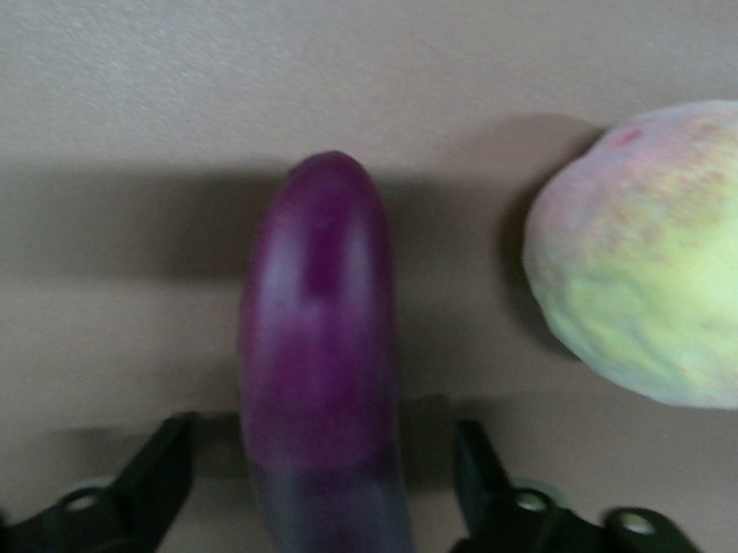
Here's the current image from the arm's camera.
Q1. The peach located at (660,256) closer than 3 in to the fingertips?
A1. No.

